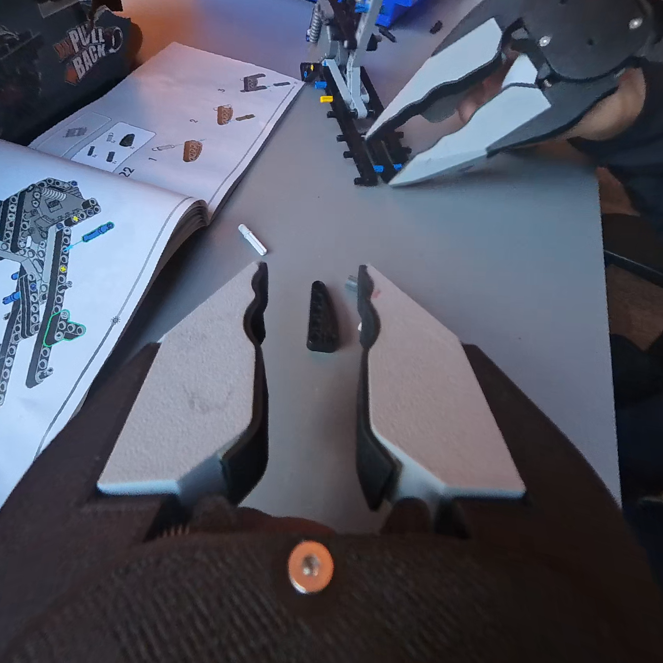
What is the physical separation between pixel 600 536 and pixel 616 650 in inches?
0.61

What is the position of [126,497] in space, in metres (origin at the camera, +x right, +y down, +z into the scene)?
(-0.034, 0.027, 0.063)

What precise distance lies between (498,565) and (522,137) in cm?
24.5

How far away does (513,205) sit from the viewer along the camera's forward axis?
284 mm

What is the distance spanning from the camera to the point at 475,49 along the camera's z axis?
9.12 inches

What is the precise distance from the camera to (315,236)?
233 millimetres

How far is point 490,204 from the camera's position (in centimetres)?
28.0

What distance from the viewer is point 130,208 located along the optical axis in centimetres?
18.0

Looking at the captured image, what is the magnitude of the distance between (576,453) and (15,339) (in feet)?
0.656

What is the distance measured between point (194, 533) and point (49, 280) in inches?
6.45

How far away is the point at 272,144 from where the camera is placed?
0.271m

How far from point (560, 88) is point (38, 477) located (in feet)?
0.953

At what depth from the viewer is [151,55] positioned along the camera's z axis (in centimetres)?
30.4

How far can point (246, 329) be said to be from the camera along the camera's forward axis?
97 mm

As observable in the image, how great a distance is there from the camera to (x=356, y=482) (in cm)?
16.7

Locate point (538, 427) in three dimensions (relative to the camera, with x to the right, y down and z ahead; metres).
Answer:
(0.040, 0.018, 0.077)

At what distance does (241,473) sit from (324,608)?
0.098 feet

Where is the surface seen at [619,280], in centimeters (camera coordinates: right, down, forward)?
(99.9, -18.4, 136.0)
